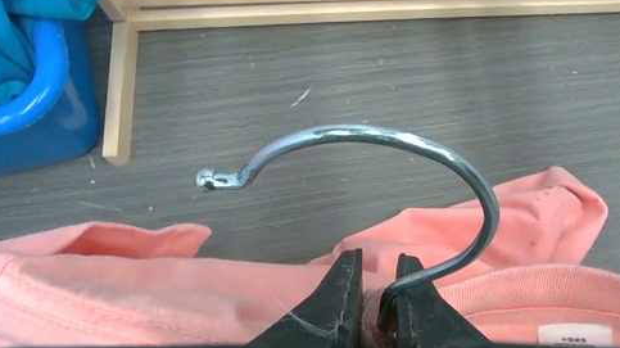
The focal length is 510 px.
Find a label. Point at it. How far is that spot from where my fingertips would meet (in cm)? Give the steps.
Where the fingertips would meet: at (374, 266), depth ≈ 14.9 cm
Label: at (569, 334), depth ≈ 17.3 cm
Ahead = object depth − fingertip depth = 17.3 − 14.9 = 2.4 cm
Right of the fingertips ≈ 6.7 cm
Down from the fingertips ≈ 2.7 cm
Straight-line distance = √(ahead² + right² + down²) = √(2.4² + 6.7² + 2.7²) = 7.6 cm
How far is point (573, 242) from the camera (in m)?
0.386
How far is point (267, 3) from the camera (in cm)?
45.3
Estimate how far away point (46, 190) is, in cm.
41.9
